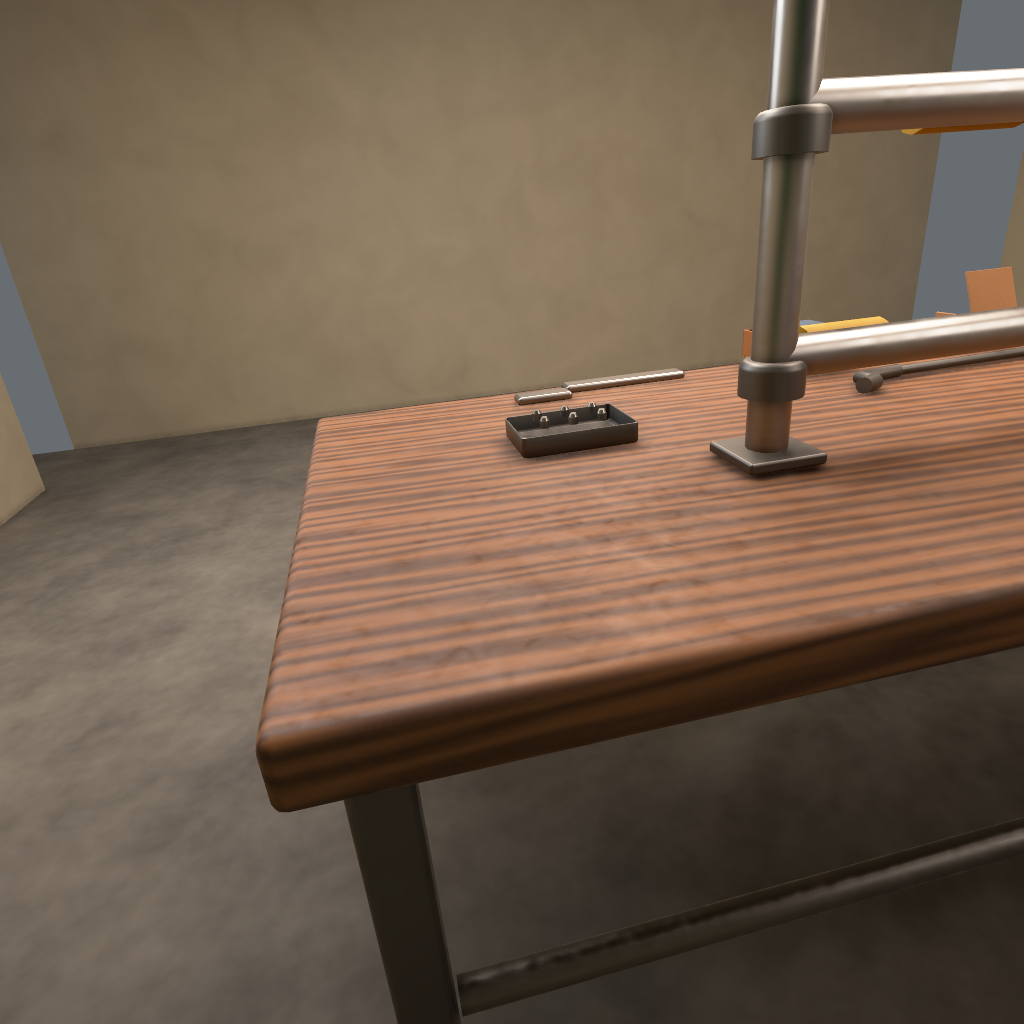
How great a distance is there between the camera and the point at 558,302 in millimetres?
4755

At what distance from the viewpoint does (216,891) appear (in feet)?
4.246

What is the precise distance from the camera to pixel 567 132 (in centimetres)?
435.1

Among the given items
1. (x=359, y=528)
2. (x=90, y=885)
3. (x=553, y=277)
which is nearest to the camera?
(x=359, y=528)

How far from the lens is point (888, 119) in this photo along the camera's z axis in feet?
2.649

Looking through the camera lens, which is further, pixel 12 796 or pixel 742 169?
pixel 742 169

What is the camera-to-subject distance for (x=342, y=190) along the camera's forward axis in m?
4.195

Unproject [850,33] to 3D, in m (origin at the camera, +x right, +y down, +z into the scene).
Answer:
(2.305, -3.258, 4.500)

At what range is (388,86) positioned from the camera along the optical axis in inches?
159.04

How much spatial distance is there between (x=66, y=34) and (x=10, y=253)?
1.249 m

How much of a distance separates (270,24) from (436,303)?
1789mm

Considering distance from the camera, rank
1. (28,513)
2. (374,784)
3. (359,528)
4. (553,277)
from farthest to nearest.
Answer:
(553,277)
(28,513)
(359,528)
(374,784)

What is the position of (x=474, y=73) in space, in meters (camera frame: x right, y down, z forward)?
(-0.233, -2.727, 4.112)

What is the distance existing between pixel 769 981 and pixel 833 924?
165 mm

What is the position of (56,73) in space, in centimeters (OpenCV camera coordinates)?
(-253.5, -244.0, 367.9)

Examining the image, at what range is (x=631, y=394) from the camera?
1398 millimetres

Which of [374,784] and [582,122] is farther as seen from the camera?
[582,122]

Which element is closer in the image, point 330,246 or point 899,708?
point 899,708

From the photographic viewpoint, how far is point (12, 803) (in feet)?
5.080

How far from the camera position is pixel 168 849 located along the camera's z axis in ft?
4.574

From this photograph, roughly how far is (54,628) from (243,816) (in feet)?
4.279

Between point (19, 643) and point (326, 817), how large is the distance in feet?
4.826

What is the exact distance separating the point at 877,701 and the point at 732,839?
596mm
